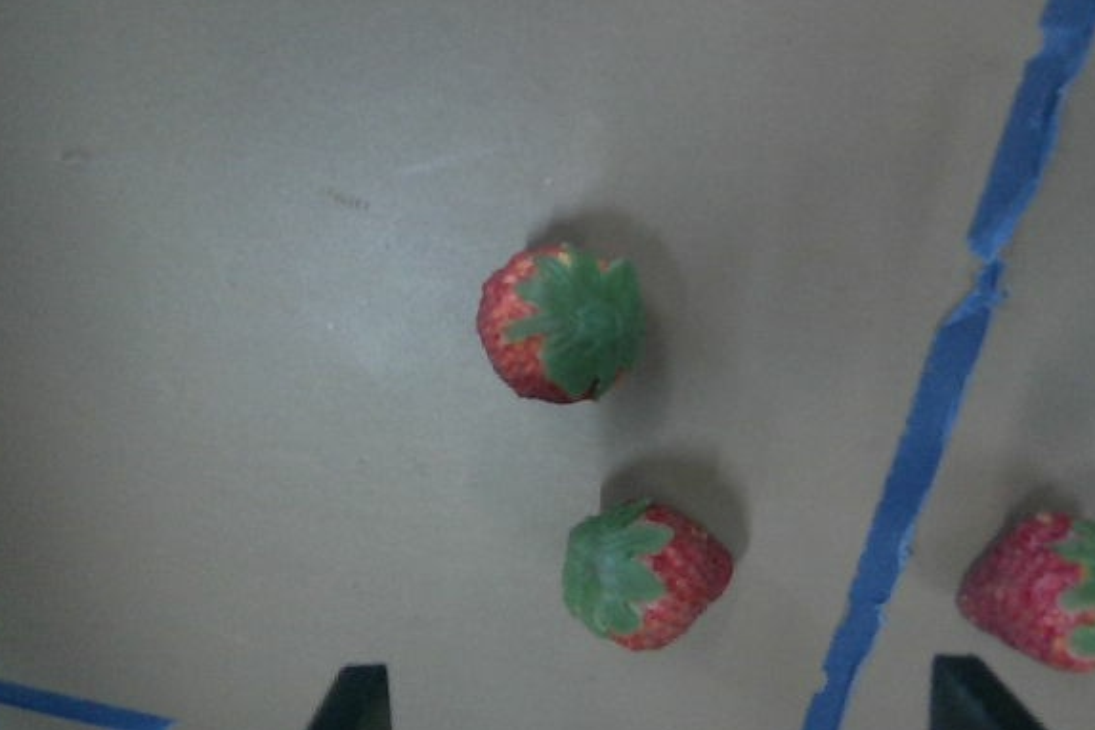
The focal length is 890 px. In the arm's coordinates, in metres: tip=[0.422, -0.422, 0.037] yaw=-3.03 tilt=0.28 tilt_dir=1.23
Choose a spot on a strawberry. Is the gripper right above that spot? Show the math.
Strawberry: at (646, 568)
Where the gripper would land: (661, 614)
Gap right in the image ≈ -0.003 m
Gap up in the image ≈ 0.008 m
Image right, in the arm's axes = (cos(yaw), sin(yaw)) = (cos(-3.03), sin(-3.03)) = (-0.994, -0.111)
Image up, in the arm's axes = (-sin(yaw), cos(yaw)) = (0.111, -0.994)
Move = gap right × image right + gap up × image up = -0.003 × (-0.994, -0.111) + 0.008 × (0.111, -0.994) = (0.004, -0.008) m
Target = tip + move = (0.422, -0.422) + (0.004, -0.008) = (0.426, -0.430) m
Distance to move = √(0.004² + (-0.008)²) = 0.009 m
Lined up (within 0.02 m)? 0.009 < 0.02, so yes
